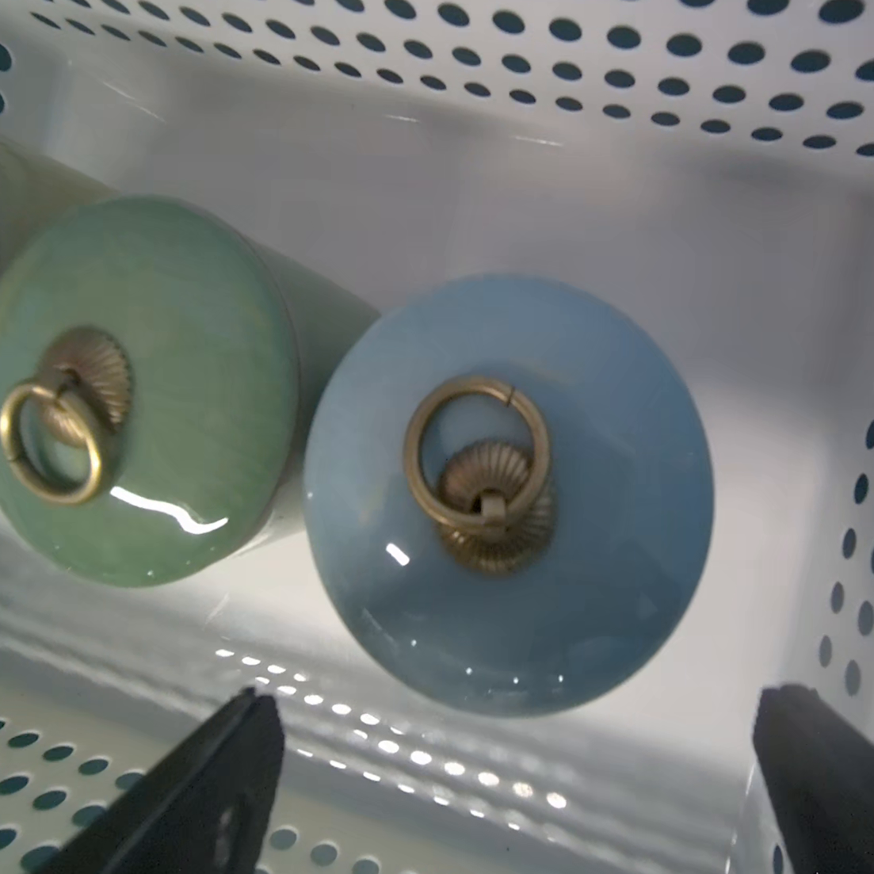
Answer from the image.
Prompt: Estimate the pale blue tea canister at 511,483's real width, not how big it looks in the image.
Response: About 77 millimetres

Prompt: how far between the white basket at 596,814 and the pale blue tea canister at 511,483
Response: About 157 millimetres

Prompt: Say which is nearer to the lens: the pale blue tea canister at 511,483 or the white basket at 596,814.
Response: The pale blue tea canister

